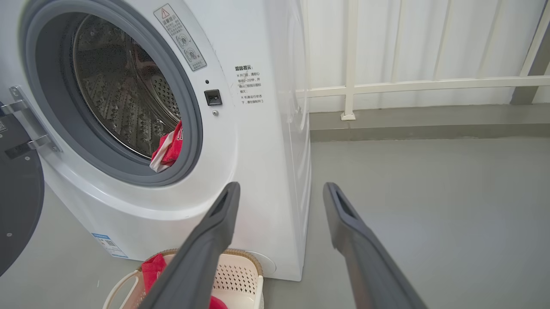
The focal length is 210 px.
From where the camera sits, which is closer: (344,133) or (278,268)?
(278,268)

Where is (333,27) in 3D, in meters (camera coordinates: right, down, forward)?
(0.292, -0.718, 1.032)

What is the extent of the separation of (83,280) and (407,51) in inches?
63.68

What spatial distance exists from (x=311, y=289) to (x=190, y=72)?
533 mm

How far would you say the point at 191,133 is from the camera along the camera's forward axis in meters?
0.345

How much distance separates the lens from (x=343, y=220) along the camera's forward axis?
0.083 m

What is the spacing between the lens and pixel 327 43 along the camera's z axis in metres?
1.074

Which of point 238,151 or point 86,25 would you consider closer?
point 238,151

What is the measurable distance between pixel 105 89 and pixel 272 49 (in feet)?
1.942

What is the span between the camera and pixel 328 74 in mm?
1157

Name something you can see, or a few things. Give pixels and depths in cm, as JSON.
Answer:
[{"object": "white railing", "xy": [387, 87], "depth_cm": 109.4}, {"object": "grey gasket", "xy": [168, 148], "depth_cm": 45.5}]

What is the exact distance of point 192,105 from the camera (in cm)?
31.7

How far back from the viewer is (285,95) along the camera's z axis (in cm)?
30.3

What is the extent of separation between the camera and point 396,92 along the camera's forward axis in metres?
1.177

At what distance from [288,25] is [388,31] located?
953 millimetres

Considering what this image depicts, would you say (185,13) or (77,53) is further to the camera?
(77,53)

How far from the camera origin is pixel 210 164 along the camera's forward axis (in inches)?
14.90

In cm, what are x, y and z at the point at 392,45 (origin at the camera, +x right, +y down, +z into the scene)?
(58.2, -62.8, 102.5)
